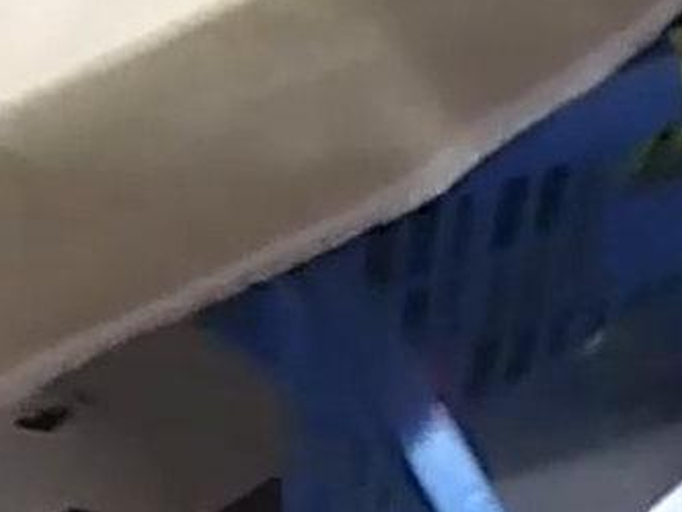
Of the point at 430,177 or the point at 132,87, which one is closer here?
the point at 132,87

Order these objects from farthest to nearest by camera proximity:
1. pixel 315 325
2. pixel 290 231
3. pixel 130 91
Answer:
pixel 315 325 > pixel 290 231 > pixel 130 91

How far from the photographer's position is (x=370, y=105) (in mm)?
698

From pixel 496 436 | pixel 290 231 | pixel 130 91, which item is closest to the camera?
pixel 130 91

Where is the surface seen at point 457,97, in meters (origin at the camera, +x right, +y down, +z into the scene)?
(0.052, -0.071, 0.726)

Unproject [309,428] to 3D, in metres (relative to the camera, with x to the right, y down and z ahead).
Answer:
(-0.019, 0.102, 0.964)

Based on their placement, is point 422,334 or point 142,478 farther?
point 142,478

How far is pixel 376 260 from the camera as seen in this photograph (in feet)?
3.06

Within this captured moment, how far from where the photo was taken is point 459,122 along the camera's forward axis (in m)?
0.73

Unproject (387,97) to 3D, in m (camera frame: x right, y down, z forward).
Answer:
(0.020, -0.068, 0.702)

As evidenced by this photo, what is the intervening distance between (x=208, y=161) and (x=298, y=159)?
0.154 feet

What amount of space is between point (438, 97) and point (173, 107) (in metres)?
0.14

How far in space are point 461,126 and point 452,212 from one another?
0.666 ft

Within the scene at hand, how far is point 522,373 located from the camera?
42.73 inches

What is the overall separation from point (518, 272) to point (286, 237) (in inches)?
12.40

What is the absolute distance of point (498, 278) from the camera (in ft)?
3.22

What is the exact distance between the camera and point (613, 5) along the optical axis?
79.3 centimetres

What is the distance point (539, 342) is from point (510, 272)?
6.4 cm

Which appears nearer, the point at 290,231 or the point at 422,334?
the point at 290,231

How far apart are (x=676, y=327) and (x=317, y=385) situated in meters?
0.31

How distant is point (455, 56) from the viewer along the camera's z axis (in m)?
0.72

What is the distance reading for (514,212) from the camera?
3.109ft

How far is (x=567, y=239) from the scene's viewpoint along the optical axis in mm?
991
